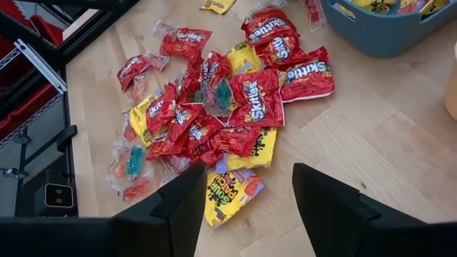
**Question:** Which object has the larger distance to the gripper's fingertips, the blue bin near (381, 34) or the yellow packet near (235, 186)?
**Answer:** the blue bin

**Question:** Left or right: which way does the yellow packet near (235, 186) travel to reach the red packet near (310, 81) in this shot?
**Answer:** right

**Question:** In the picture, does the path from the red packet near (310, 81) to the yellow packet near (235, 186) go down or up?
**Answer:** down

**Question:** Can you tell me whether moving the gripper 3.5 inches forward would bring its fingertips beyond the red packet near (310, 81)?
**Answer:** no

